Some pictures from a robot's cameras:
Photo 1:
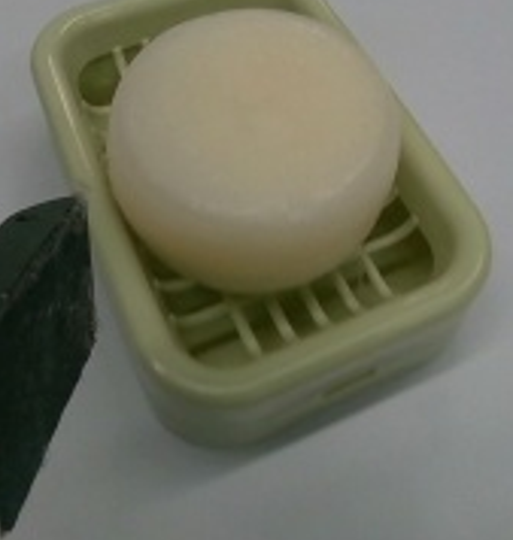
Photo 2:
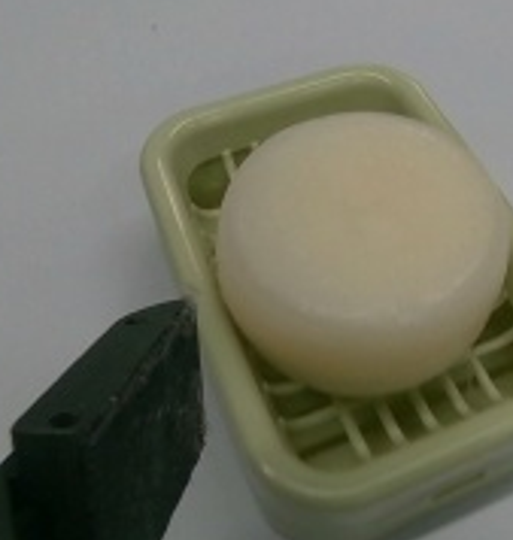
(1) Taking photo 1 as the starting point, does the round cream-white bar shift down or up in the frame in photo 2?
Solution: Down
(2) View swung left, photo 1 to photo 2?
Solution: Yes
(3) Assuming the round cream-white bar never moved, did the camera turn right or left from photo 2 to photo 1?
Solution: Right
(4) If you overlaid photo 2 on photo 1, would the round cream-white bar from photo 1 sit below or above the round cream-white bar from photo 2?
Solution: Above
